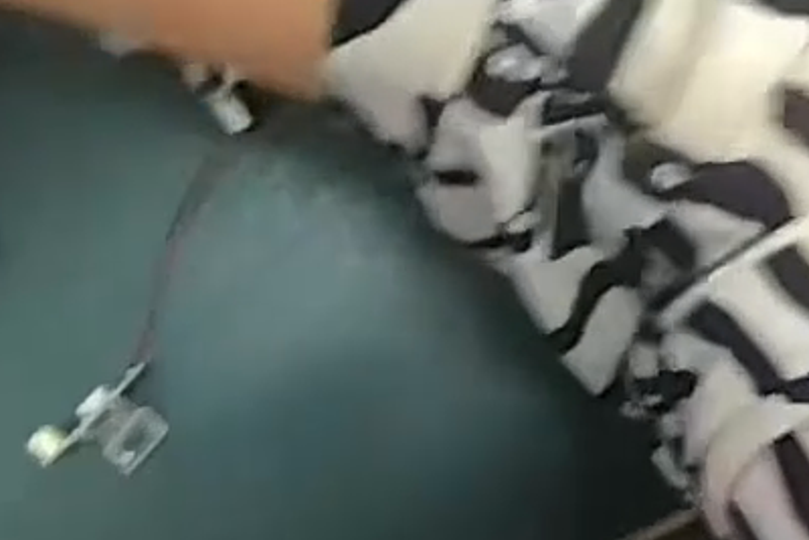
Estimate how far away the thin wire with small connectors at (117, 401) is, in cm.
30.8
